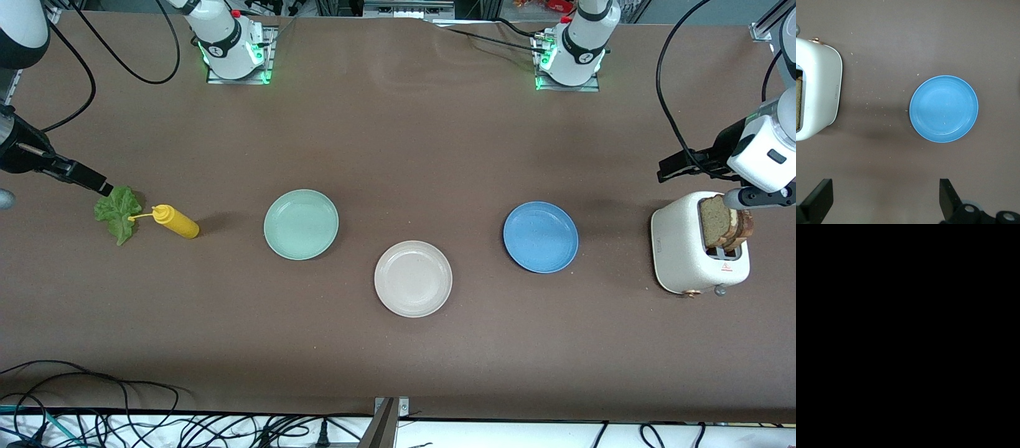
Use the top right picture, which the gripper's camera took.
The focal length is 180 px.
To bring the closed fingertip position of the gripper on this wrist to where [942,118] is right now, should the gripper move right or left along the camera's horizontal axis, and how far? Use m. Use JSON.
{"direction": "right", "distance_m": 0.123}

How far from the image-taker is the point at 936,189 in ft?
2.00

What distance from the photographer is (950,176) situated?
1.973ft

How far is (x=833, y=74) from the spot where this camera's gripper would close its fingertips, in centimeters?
36.5

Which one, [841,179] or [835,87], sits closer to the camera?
[835,87]

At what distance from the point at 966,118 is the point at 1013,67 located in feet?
0.64

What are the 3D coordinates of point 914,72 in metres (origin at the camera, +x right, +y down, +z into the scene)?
(0.019, -0.112, 0.523)

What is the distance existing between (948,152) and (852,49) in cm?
42.5

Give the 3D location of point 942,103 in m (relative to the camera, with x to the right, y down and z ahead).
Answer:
(0.101, -0.024, 0.541)

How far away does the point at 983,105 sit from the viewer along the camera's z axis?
55.3 cm

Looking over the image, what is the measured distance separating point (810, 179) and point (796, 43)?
0.45 meters

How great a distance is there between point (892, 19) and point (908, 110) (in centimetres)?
25.6

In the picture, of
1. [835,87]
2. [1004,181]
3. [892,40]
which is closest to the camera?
[835,87]

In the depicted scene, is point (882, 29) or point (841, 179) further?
point (841, 179)

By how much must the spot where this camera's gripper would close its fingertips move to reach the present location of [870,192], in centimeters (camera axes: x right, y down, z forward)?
(-10.9, 21.0, 44.1)

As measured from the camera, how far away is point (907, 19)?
1.609ft

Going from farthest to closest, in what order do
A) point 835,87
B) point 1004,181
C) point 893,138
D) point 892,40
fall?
point 1004,181 > point 893,138 > point 892,40 > point 835,87

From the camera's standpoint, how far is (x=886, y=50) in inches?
19.88

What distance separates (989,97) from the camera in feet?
1.80

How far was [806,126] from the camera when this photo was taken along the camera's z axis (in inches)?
14.90

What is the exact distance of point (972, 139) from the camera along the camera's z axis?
0.57 m

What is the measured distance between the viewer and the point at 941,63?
52.0 cm

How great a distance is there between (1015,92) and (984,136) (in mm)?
155

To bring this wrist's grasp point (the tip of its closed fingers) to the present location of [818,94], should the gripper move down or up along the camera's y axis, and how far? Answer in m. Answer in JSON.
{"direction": "up", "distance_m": 0.102}

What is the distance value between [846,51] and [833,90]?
121 mm

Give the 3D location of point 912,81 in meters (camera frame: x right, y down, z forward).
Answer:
(0.012, -0.087, 0.528)
